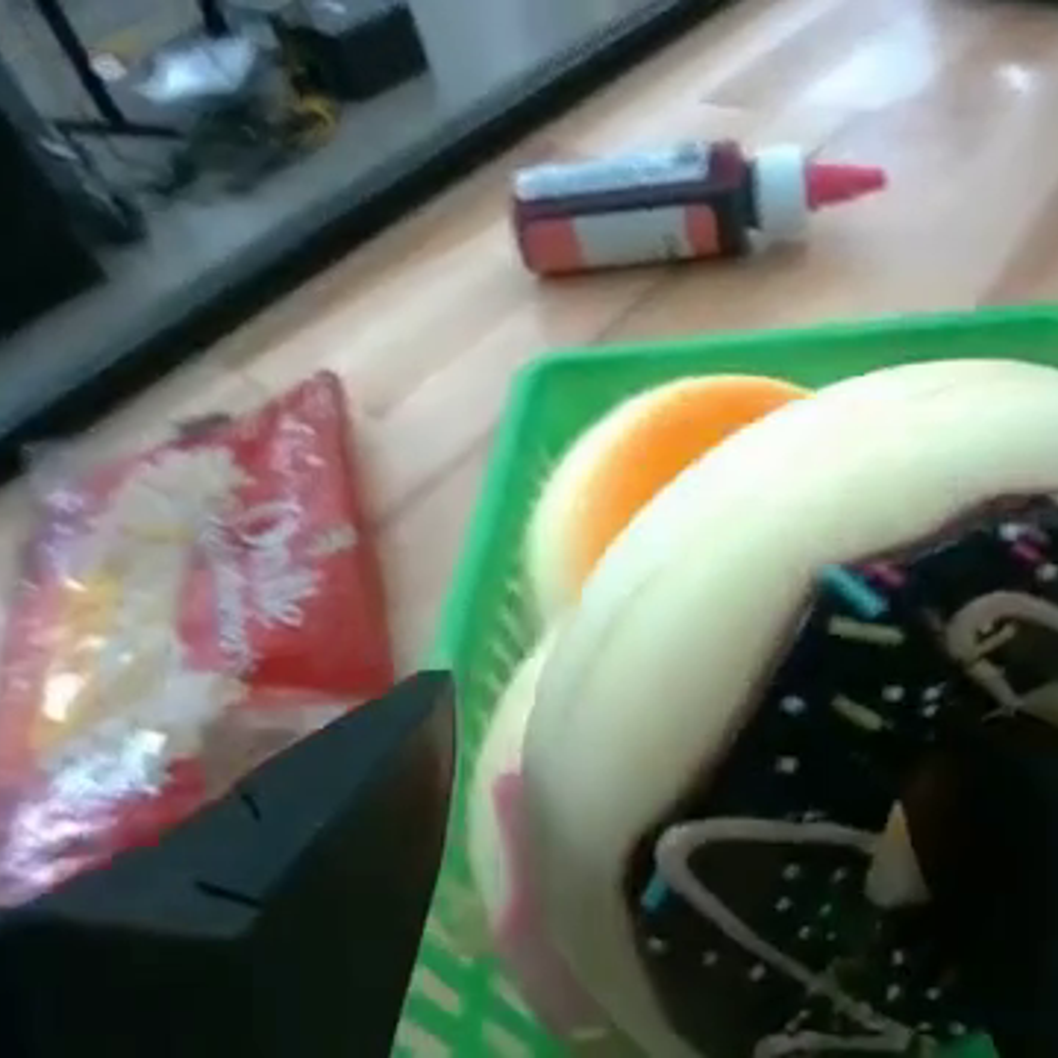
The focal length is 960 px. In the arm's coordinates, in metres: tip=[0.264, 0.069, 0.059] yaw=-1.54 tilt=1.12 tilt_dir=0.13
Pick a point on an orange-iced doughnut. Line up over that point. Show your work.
Orange-iced doughnut: at (653, 442)
Where the gripper would land: (678, 704)
Gap right in the picture: about -0.002 m
Gap up in the picture: about 0.060 m
Picture right, in the arm's axes = (cos(yaw), sin(yaw)) = (cos(-1.54), sin(-1.54)) = (0.031, -1.000)
Picture up, in the arm's axes = (-sin(yaw), cos(yaw)) = (1.000, 0.031)
Move = gap right * picture right + gap up * picture up = -0.002 * (0.031, -1.000) + 0.060 * (1.000, 0.031) = (0.060, 0.004) m
New position = tip + move = (0.264, 0.069) + (0.060, 0.004) = (0.324, 0.073) m
Length of the move = sqrt(0.060^2 + 0.004^2) = 0.060 m
Lined up before moving (within 0.02 m)? 0.060 >= 0.02, so no
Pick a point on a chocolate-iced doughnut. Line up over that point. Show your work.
Chocolate-iced doughnut: at (968, 733)
Where the gripper would land: (678, 704)
Gap right in the picture: about 0.028 m
Gap up in the picture: about -0.014 m
Picture right, in the arm's axes = (cos(yaw), sin(yaw)) = (cos(-1.54), sin(-1.54)) = (0.031, -1.000)
Picture up, in the arm's axes = (-sin(yaw), cos(yaw)) = (1.000, 0.031)
Move = gap right * picture right + gap up * picture up = 0.028 * (0.031, -1.000) + (-0.014) * (1.000, 0.031) = (-0.013, -0.028) m
New position = tip + move = (0.264, 0.069) + (-0.013, -0.028) = (0.251, 0.041) m
Length of the move = sqrt((-0.013)^2 + (-0.028)^2) = 0.031 m
Lined up before moving (within 0.02 m)? 0.031 >= 0.02, so no
